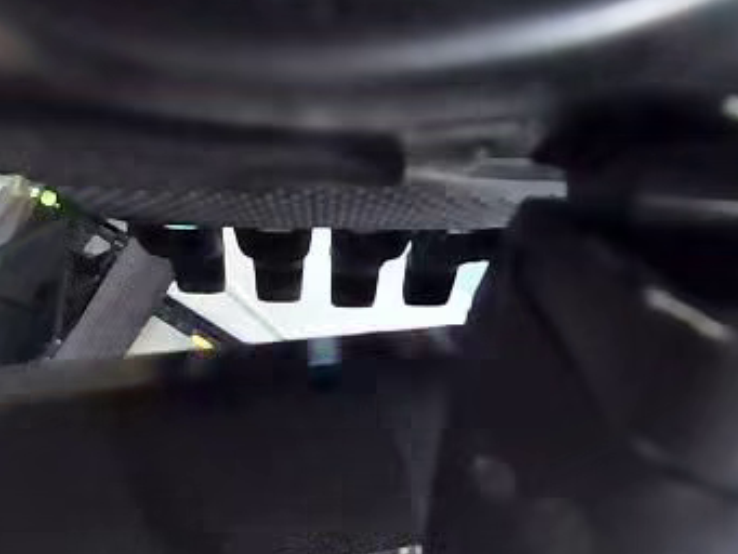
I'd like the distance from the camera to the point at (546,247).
2.2 in
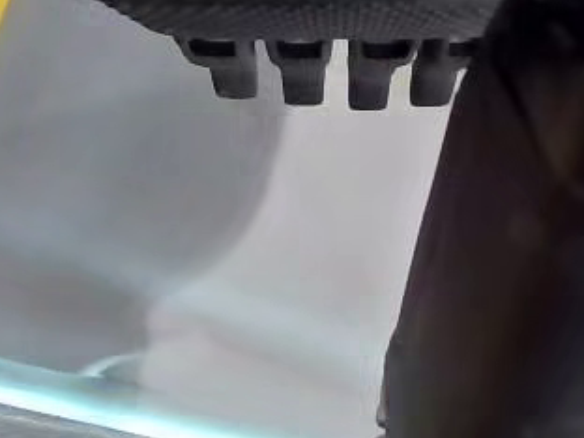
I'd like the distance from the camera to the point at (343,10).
2.5 in
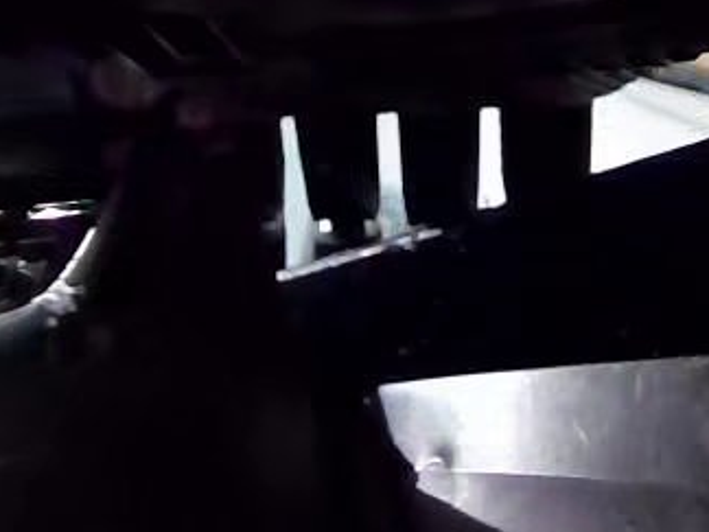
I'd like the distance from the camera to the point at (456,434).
4.2 in
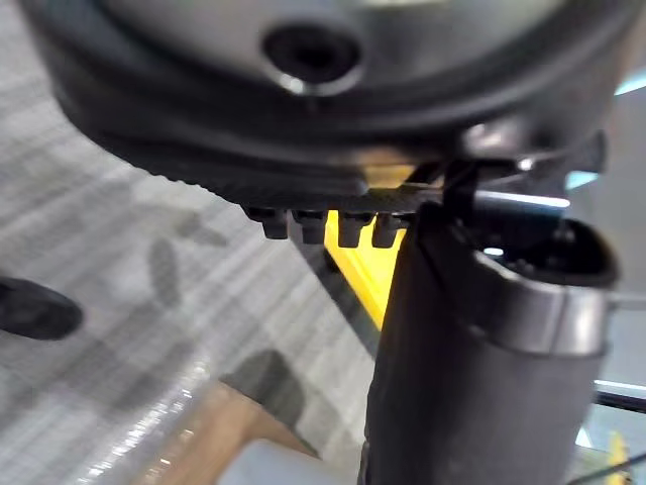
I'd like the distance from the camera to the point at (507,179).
2.1 in
